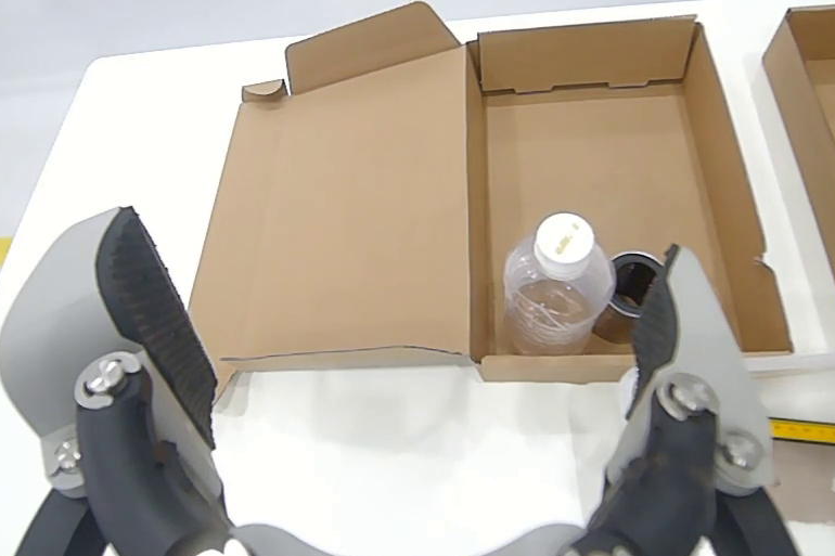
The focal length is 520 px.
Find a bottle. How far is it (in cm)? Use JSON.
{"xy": [561, 279], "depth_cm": 28.4}
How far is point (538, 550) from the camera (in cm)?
6.3
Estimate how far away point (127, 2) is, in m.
2.103
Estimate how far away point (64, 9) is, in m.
2.151
